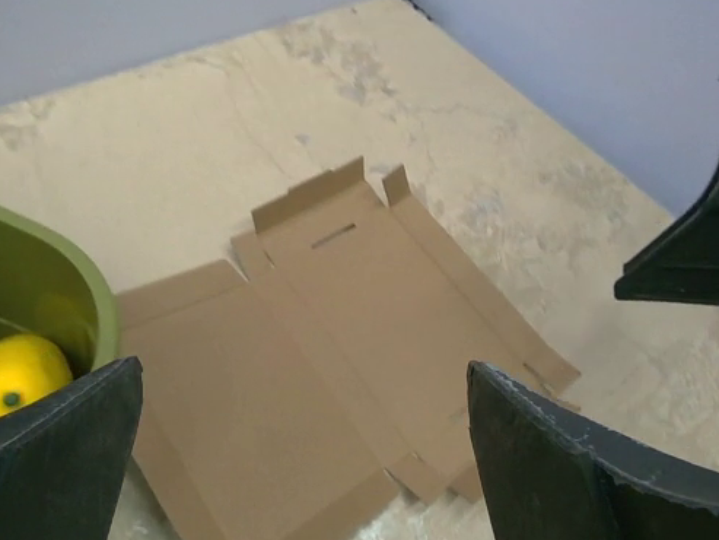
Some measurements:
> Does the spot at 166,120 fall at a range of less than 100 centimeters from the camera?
Yes.
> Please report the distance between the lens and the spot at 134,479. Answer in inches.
About 14.9 inches.
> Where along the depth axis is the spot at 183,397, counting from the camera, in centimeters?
About 41.9 centimeters.
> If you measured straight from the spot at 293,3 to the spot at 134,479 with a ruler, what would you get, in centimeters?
About 59.7 centimeters.
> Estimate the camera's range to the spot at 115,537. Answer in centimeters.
About 35.5 centimeters.
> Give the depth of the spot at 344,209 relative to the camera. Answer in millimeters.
About 574 millimeters.
